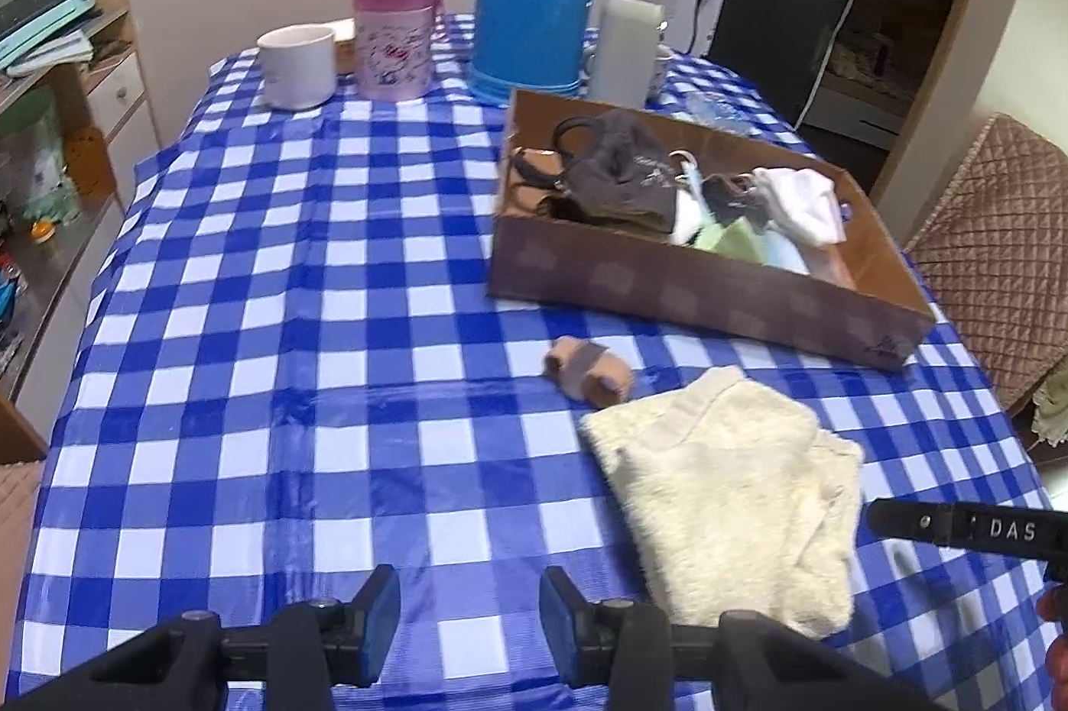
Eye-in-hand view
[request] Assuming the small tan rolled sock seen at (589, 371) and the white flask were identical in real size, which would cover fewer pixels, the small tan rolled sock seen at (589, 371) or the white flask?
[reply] the white flask
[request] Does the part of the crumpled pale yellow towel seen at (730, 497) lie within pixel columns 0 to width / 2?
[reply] no
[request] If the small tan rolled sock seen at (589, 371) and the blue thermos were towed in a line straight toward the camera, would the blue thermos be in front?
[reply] no
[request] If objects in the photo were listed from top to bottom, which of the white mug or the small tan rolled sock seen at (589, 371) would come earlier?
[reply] the white mug
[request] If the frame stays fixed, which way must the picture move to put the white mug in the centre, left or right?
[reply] right
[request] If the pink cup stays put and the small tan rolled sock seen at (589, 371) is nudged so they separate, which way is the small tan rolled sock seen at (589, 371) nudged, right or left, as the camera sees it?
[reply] right
